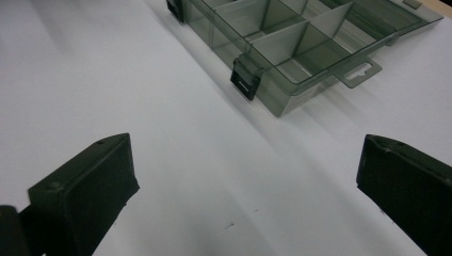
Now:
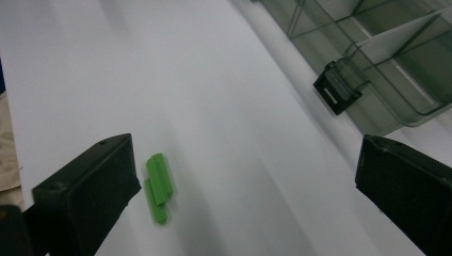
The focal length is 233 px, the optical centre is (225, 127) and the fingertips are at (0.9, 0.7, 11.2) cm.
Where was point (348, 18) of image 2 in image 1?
[258, 32]
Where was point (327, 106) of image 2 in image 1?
[242, 94]
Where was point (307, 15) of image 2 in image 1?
[217, 28]
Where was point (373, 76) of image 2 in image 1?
[264, 64]
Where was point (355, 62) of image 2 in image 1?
[250, 55]
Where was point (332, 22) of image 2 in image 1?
[233, 31]
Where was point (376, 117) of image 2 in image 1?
[278, 97]
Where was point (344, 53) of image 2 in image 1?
[244, 51]
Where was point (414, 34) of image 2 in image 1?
[299, 37]
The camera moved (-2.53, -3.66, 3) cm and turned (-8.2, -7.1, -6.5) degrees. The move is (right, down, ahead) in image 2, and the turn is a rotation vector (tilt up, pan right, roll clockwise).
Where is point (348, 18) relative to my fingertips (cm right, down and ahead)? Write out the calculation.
Match in image 1: (258, 32)
Lens distortion: small
Corrected for the turn = (258, 32) rotated by (8.2, 7.1, 6.5) degrees = (306, -7)
Shift in x = 306 − 348 = -42 px
Pixels from centre = 306 − 225 = 81 px
Depth = (focal length × move right − pixels from centre × move ahead) / shift = (233 × (-2.53) − 81 × 3) / (-42) = (-589.49 − 243) / (-42) = -832.49 / (-42) = 19.8 cm
Right of the camera = (x − centre x) × depth / focal length = (348 − 225) × 19.8 / 233 = 10.5 cm
Down from the camera = (y − centre y) × depth / focal length = (18 − 127) × 19.8 / 233 = -9.3 cm
Offset = (right, down, depth) − fingertips = (10.5, -9.3, 19.8) − (0.9, 0.7, 11.2) = (9.6, -10.0, 8.6) cm
Between the fingers? no
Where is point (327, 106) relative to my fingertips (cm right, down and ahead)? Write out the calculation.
Match in image 1: (242, 94)
Lens distortion: small
Corrected for the turn = (242, 94) rotated by (8.2, 7.1, 6.5) degrees = (278, 62)
Shift in x = 278 − 327 = -49 px
Pixels from centre = 278 − 225 = 53 px
Depth = (focal length × move right − pixels from centre × move ahead) / shift = (233 × (-2.53) − 53 × 3) / (-49) = (-589.49 − 159) / (-49) = -748.49 / (-49) = 15.3 cm
Right of the camera = (x − centre x) × depth / focal length = (327 − 225) × 15.3 / 233 = 6.7 cm
Down from the camera = (y − centre y) × depth / focal length = (106 − 127) × 15.3 / 233 = -1.4 cm
Offset = (right, down, depth) − fingertips = (6.7, -1.4, 15.3) − (0.9, 0.7, 11.2) = (5.8, -2.1, 4.1) cm
Between the fingers? no
